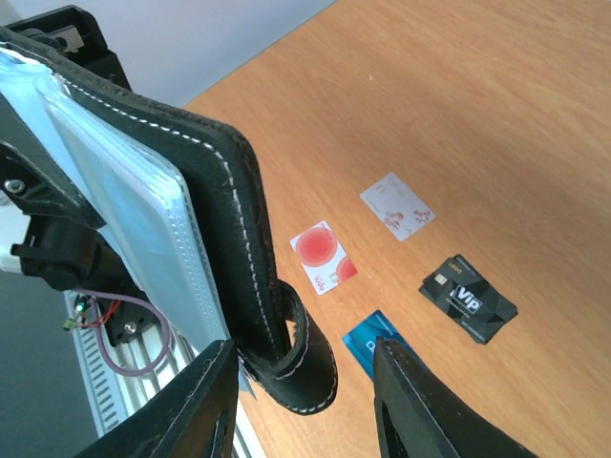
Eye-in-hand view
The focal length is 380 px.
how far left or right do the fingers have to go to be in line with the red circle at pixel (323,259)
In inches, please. right: 0.8
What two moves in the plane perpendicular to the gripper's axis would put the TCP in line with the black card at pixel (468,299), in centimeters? right: 17.3, then down: 17.1
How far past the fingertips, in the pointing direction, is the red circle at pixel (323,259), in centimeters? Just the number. 32.9
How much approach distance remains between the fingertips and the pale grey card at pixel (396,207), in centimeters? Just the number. 36.0
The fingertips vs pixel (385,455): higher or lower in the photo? Higher.
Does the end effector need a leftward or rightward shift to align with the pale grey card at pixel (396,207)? right
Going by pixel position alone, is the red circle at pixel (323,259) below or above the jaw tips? Above.
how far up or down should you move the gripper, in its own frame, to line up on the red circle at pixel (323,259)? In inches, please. down: 6.6
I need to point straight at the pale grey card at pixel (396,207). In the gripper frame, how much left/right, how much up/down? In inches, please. right: 4.4, then down: 4.3
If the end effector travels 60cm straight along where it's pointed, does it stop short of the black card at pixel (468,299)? No.
